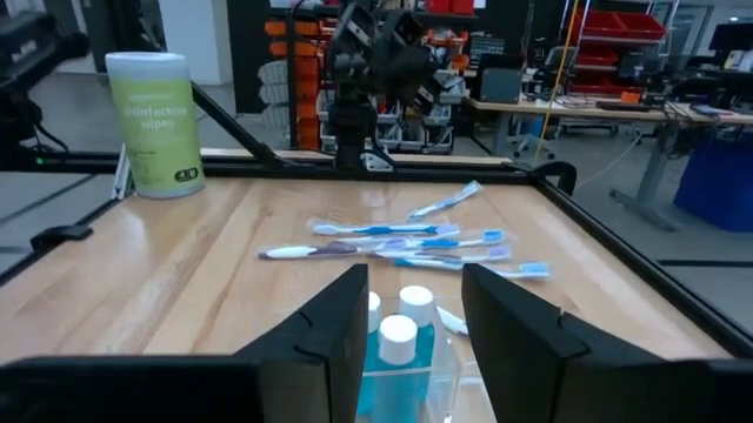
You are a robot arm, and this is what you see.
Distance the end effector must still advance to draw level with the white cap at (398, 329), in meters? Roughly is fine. Projected onto the approach axis, the distance from the fingertips to the white cap at (398, 329) comes to 0.10m.
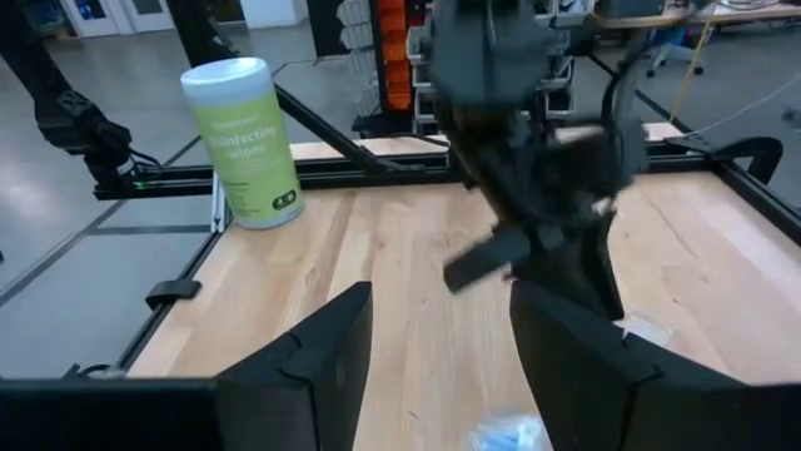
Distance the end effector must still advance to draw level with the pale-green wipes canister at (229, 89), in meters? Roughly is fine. Projected onto the approach axis, the distance from the fingertips to the pale-green wipes canister at (229, 89) comes to 0.39m.
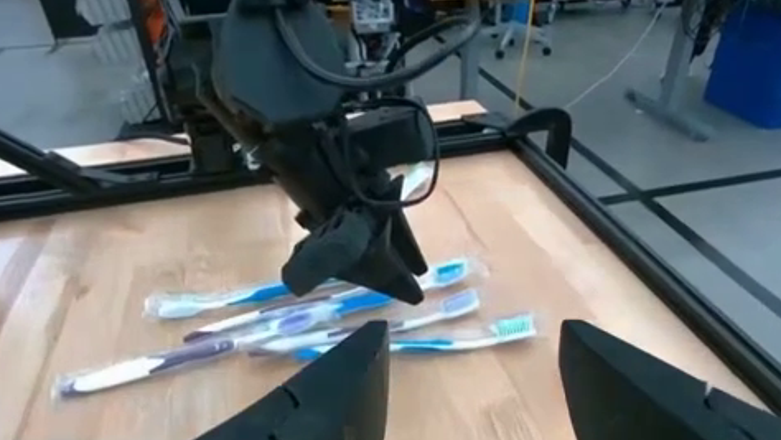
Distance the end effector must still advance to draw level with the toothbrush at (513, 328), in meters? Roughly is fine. Projected onto the approach axis, the distance from the fingertips to the toothbrush at (513, 328) comes to 0.27m.
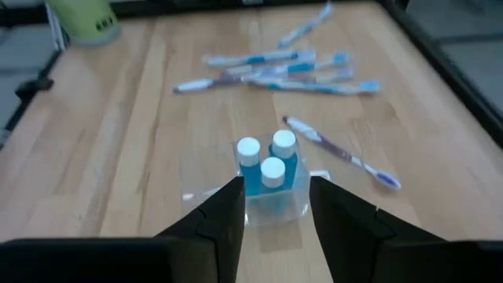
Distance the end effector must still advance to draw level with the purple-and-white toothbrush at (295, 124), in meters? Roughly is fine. Projected onto the approach axis, the distance from the fingertips to the purple-and-white toothbrush at (295, 124) comes to 0.27m.
